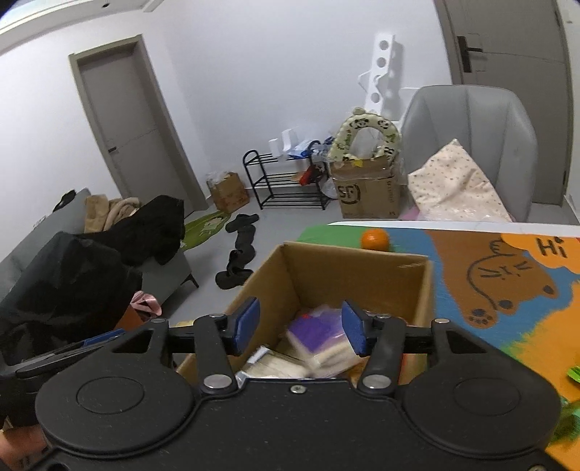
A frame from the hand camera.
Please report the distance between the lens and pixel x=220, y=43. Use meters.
about 1.73 m
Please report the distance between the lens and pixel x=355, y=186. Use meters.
about 1.66 m
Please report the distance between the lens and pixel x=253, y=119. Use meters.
about 2.07 m
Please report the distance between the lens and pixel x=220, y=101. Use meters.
about 2.10 m
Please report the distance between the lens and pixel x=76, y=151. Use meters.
about 1.53 m
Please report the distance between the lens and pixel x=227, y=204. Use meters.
about 2.45 m
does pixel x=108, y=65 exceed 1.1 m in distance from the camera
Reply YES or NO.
YES
